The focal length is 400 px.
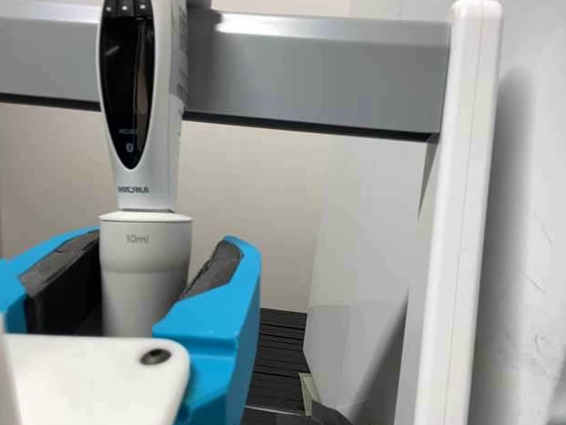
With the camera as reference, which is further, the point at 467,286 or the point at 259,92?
the point at 259,92

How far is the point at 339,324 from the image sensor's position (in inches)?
15.44

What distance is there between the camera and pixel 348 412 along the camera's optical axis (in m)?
0.35

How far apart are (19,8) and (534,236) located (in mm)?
263

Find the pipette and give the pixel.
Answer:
(138,110)

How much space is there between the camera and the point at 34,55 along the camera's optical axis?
19.5 centimetres

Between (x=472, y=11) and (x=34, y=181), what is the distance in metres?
1.03

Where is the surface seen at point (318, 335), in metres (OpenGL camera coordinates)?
(0.042, -0.144, -0.468)

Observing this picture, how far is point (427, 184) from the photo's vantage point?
0.18m

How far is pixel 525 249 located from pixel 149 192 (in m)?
0.16

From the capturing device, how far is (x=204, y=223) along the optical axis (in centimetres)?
91.7

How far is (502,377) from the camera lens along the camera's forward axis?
186 millimetres

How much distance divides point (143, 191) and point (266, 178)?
768mm

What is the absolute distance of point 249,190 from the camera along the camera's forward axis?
0.89 metres

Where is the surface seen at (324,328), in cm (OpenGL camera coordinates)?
(4.6, -13.0, -44.9)

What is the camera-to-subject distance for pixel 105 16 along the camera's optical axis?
12.1 cm

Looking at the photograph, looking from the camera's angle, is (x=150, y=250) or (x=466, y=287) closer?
(x=150, y=250)

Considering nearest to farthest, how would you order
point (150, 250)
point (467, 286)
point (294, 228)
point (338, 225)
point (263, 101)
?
point (150, 250)
point (467, 286)
point (263, 101)
point (338, 225)
point (294, 228)
